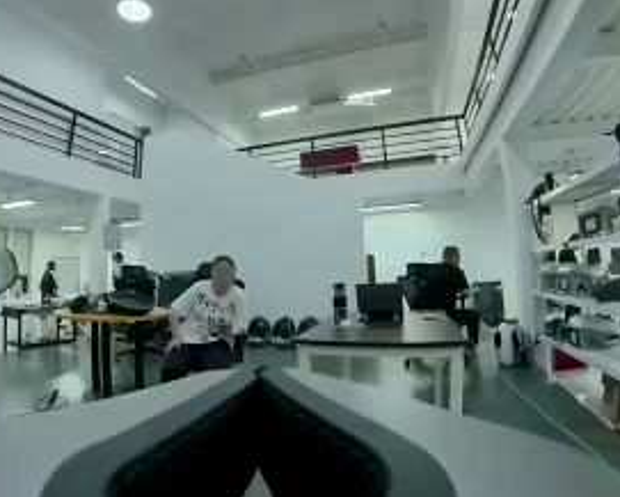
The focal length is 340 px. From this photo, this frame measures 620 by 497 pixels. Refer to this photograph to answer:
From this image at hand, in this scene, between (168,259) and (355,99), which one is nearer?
(168,259)

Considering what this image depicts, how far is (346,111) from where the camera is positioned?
9.219m

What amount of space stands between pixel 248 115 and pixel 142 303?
8.316m

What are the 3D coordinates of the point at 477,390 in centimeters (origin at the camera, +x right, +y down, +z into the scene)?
(142.7, 121.8, 280.3)

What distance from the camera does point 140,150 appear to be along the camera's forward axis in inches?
225.84

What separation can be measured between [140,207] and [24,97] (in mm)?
2627

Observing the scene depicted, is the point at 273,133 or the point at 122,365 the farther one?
the point at 273,133

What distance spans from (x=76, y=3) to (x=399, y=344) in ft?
21.419

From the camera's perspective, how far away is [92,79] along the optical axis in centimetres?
514.8

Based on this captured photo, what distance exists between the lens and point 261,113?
361.17 inches

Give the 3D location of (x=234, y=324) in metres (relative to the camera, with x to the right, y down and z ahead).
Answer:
(-0.556, 0.574, 2.546)

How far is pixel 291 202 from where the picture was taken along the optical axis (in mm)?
4928

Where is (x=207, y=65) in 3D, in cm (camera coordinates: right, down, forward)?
(-233.6, -424.3, 709.5)

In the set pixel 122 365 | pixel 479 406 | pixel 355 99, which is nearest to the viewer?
pixel 479 406

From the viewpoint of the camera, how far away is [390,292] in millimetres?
2235

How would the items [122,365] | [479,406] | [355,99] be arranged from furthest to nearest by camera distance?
1. [355,99]
2. [122,365]
3. [479,406]

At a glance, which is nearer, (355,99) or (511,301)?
(511,301)

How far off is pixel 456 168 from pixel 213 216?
4079 mm

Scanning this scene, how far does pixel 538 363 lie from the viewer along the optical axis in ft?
10.219

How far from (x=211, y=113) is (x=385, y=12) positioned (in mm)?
4896

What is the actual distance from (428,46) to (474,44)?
176.5 cm

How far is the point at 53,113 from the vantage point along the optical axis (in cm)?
404.2

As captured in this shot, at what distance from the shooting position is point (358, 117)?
9.148m
